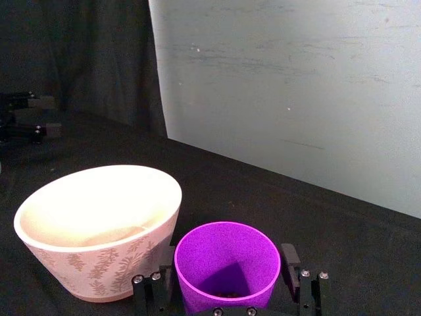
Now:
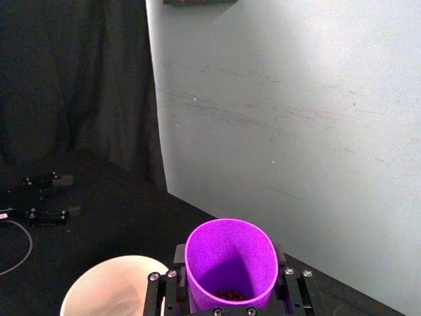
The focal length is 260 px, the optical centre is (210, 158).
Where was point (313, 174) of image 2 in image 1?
[336, 117]
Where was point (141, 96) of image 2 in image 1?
[139, 50]
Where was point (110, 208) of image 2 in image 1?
[102, 152]
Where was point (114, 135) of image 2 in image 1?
[111, 96]
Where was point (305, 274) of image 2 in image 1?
on the gripper
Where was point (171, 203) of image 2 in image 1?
[173, 146]
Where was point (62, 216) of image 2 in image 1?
[37, 131]
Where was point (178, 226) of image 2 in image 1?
[182, 164]
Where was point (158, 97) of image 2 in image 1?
[159, 55]
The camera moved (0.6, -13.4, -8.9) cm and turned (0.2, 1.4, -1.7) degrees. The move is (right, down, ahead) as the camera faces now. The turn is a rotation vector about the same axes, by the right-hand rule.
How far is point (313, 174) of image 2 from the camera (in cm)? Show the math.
Same point in image 1: (336, 117)
Lens distortion: small
Without the rotation = (336, 117) rotated by (-0.2, -1.4, 1.7) degrees = (329, 122)
Shift in y = 122 - 174 = -52 px
Pixels from centre = 122 - 158 = -36 px
Depth = (focal length * move down - pixels from centre * move ahead) / shift = (260 * (-13.4) - (-36) * (-8.9)) / (-52) = (-3484 - 320.4) / (-52) = -3804.4 / (-52) = 73.2 cm
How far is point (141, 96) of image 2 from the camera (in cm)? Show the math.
Same point in image 1: (139, 50)
Lens distortion: small
Without the rotation = (139, 50) rotated by (-0.2, -1.4, 1.7) degrees = (135, 48)
Shift in y = 48 - 96 = -48 px
Pixels from centre = 48 - 158 = -110 px
Depth = (focal length * move down - pixels from centre * move ahead) / shift = (260 * (-13.4) - (-110) * (-8.9)) / (-48) = (-3484 - 979) / (-48) = -4463 / (-48) = 93.0 cm
